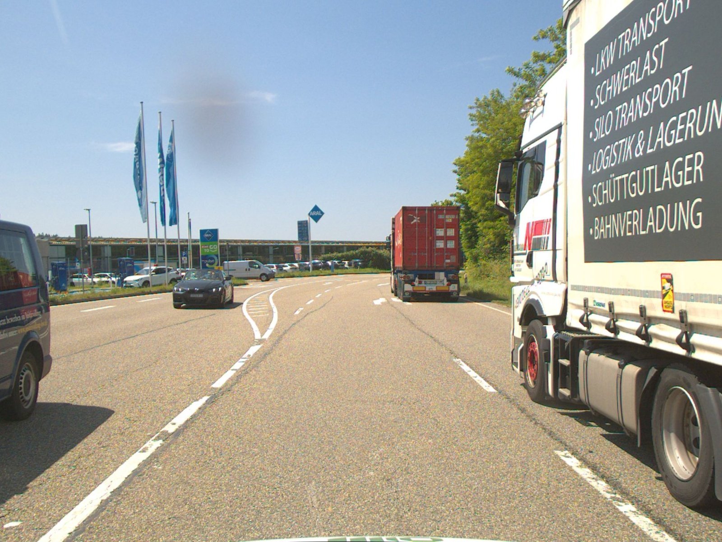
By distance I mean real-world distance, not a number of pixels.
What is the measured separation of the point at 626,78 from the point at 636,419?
249 cm

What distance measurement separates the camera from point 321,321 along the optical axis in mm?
20454

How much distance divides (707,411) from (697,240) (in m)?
1.02

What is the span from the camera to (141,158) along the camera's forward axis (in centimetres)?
4074

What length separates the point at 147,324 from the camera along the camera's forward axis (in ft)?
62.4

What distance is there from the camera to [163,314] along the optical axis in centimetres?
2302

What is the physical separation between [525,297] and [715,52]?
15.9 ft

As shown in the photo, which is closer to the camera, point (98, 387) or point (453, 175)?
point (98, 387)

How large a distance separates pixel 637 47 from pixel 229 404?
5.35 metres

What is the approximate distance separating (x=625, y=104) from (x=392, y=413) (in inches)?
150

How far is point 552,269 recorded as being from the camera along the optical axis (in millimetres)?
7962

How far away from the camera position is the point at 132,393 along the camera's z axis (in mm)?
8677

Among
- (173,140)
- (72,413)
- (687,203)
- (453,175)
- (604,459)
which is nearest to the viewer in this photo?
(687,203)

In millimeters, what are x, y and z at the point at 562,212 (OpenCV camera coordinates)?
(2088, -575, 7569)

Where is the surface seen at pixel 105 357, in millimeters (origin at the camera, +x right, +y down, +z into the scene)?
(-4247, 1374, 12051)

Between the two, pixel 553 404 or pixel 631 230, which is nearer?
pixel 631 230

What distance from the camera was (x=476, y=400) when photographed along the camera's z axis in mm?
8495

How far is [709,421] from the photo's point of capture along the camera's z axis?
4.53 meters

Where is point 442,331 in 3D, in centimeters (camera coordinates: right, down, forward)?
(203, 143, 1826)

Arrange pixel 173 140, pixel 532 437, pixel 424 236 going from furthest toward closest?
pixel 173 140 > pixel 424 236 > pixel 532 437

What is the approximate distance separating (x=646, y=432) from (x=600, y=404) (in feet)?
3.75

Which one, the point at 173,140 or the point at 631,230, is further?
the point at 173,140

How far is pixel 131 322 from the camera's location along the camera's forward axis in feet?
64.8
